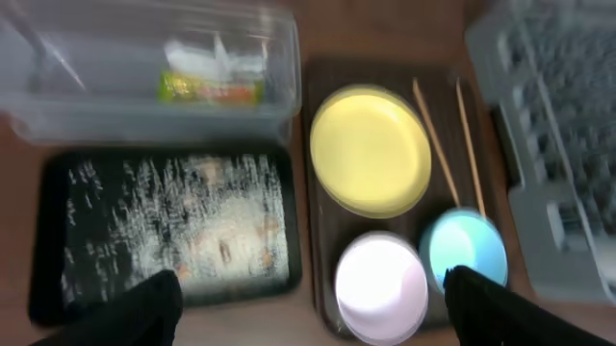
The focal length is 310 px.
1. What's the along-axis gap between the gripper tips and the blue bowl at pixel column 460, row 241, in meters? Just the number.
0.296
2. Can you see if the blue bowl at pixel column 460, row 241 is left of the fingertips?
no
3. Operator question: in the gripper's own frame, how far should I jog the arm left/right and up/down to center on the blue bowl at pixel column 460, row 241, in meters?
right 0.219, down 0.218
